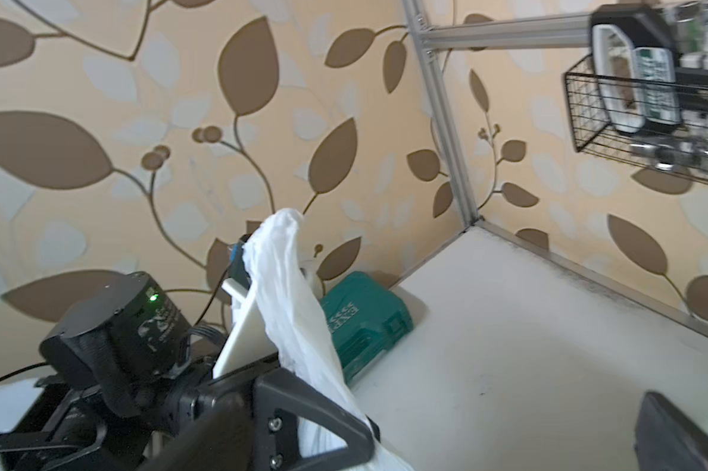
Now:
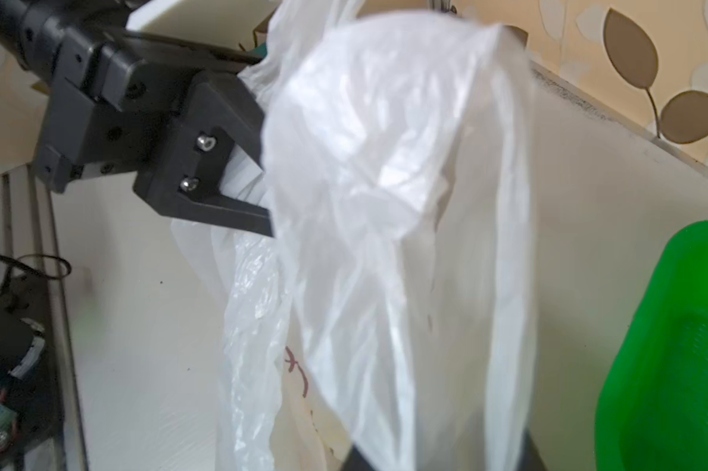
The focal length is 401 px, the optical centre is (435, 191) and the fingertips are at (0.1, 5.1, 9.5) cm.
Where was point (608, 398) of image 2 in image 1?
out of view
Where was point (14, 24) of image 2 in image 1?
[164, 419]
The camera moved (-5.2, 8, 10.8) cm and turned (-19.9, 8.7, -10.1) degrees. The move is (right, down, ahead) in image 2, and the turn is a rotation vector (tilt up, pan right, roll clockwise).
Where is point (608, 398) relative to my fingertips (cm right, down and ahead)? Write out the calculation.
In image 1: out of view, so can't triangulate
Depth by eye ≈ 28.0 cm
Right of the camera ≈ 12.1 cm
Down from the camera ≈ 13.5 cm
From the fingertips = (right, down, depth) − fingertips = (12.1, 13.5, 28.0) − (0.1, 5.1, 9.5) = (12.0, 8.4, 18.5) cm
Is that point where the fingertips would close? no
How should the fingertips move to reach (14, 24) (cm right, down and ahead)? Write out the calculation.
In image 1: (164, 419)
Lens distortion: small, but non-square pixels can throw off triangulation
Depth by eye ≈ 17.1 cm
Right of the camera ≈ -18.1 cm
Down from the camera ≈ -6.7 cm
From the fingertips = (right, down, depth) − fingertips = (-18.1, -6.7, 17.1) − (0.1, 5.1, 9.5) = (-18.2, -11.8, 7.6) cm
Is that point where the fingertips would close? no
